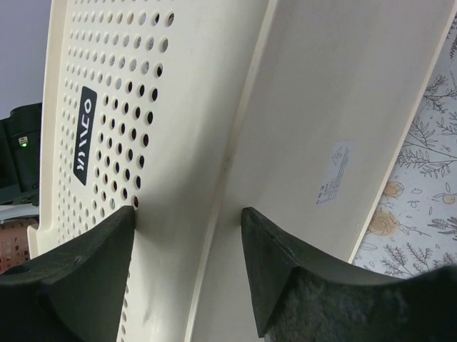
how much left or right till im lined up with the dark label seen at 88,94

left: 6.5 centimetres

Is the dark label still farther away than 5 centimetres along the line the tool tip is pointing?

yes

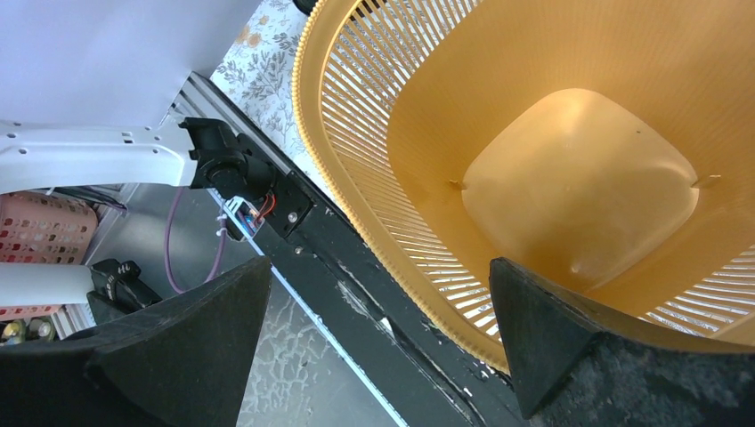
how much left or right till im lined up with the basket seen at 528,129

right: 17.2 centimetres

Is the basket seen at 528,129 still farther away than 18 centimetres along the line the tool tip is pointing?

yes

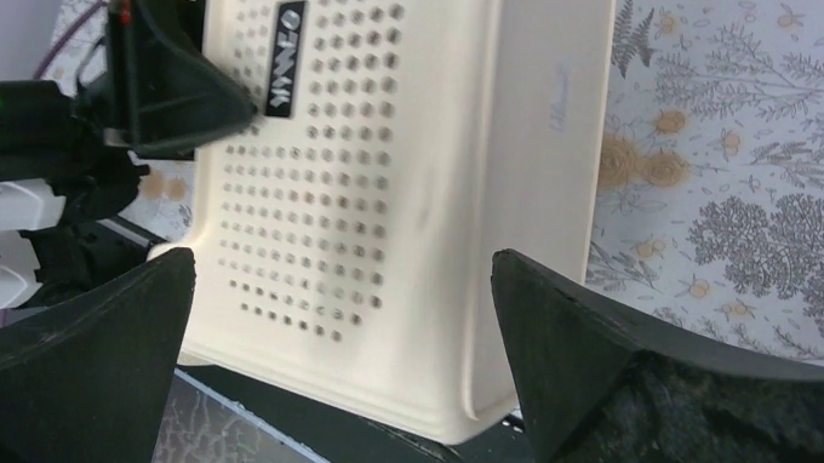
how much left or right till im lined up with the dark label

left: 2.5 centimetres

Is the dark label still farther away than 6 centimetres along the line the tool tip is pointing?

yes

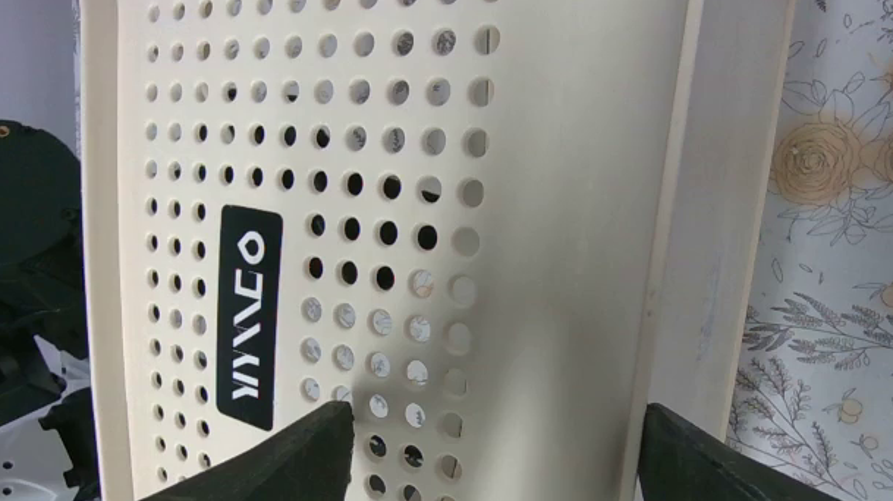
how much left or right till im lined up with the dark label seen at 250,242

left: 6.3 centimetres

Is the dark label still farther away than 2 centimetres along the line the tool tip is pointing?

yes

